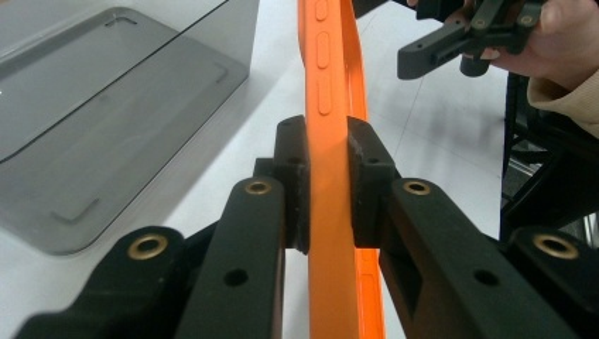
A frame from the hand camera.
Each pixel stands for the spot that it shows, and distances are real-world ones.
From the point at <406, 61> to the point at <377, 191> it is 5 inches.
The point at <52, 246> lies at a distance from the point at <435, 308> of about 8 inches.
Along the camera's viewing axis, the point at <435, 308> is 2 inches out.
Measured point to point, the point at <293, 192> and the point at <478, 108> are 14 inches apart.
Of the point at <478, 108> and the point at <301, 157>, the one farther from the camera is the point at <478, 108>.
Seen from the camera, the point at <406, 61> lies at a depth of 7 inches.
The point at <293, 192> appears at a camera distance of 3 inches.
